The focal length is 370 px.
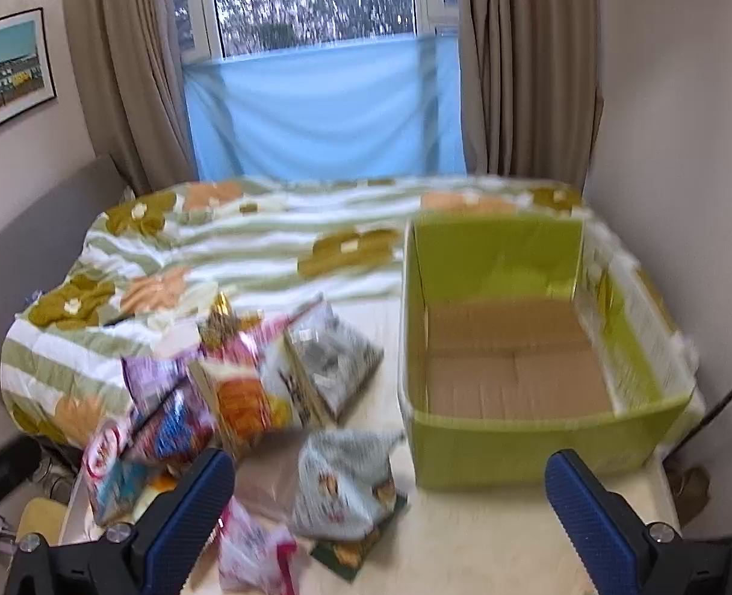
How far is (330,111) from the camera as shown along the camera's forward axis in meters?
1.503

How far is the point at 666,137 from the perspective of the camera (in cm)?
76.5

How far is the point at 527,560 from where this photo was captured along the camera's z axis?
240 millimetres

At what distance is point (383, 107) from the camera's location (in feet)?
4.865

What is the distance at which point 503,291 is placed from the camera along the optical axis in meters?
0.508

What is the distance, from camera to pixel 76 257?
3.649ft

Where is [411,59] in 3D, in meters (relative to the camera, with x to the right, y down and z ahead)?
(0.174, -1.031, 1.340)

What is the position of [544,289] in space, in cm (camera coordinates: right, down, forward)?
(26.1, -1.8, 49.9)

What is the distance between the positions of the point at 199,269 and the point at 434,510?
1.009 meters

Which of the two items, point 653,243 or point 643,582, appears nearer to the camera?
point 643,582

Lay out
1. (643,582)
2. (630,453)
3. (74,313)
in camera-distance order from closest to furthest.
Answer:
1. (643,582)
2. (630,453)
3. (74,313)

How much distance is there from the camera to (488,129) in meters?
1.338

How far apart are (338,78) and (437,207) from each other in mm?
836

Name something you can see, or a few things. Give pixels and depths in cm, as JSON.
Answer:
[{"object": "empty green box", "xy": [530, 454], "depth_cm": 24.9}, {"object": "white table", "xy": [506, 551], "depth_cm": 25.2}]

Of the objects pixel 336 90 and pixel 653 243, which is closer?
pixel 653 243

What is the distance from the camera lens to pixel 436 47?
50.98 inches

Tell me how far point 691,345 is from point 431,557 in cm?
93.6

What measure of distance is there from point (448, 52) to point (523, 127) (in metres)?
0.456
